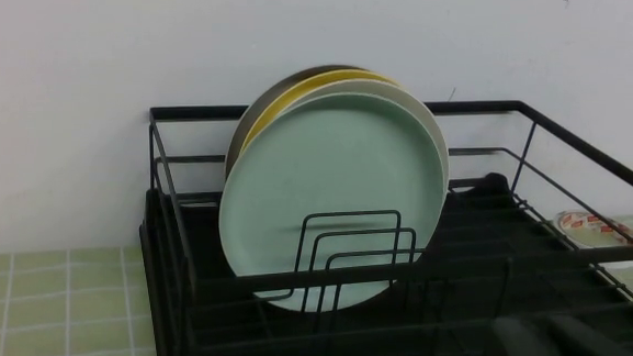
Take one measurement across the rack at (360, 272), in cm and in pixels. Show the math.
True span ≈ 44.3 cm
Edges: (147, 277), (604, 268)
Apparent span = √((604 − 147)² + (277 − 268)²) = 457 px
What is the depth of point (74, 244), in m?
0.682
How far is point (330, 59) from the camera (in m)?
0.648
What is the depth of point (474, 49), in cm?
68.0
